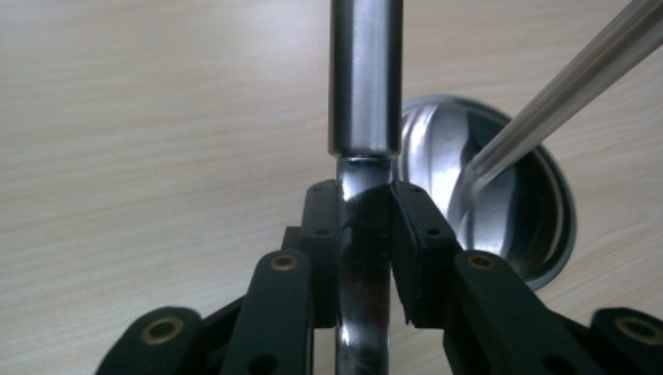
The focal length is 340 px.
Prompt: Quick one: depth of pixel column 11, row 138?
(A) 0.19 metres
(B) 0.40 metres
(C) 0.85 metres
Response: (A)

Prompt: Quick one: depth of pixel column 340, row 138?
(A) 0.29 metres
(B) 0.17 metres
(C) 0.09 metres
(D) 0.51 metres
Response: (C)

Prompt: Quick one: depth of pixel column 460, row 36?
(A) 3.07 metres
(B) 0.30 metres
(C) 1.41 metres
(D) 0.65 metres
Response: (B)

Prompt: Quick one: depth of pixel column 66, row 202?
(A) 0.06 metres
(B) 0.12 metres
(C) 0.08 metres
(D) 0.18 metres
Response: (D)

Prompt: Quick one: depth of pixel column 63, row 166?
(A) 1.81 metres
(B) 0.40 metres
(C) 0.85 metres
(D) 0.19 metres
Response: (D)

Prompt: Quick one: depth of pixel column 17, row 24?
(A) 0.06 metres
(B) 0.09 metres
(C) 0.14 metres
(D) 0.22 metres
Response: (D)

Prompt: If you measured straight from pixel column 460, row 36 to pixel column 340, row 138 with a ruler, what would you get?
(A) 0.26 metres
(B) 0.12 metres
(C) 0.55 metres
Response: (A)

